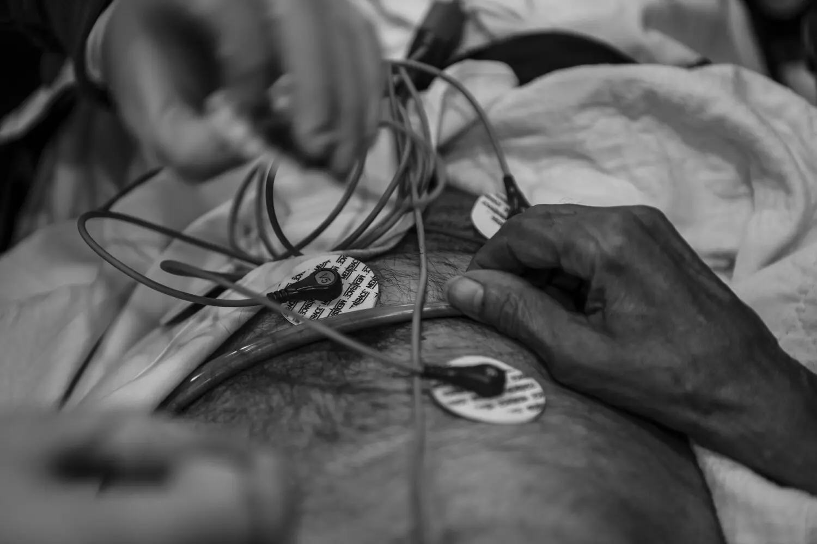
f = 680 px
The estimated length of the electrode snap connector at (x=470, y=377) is 3.5 cm.
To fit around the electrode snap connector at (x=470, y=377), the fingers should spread 1.1 cm.
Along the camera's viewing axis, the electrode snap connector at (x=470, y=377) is 28.2 cm out.
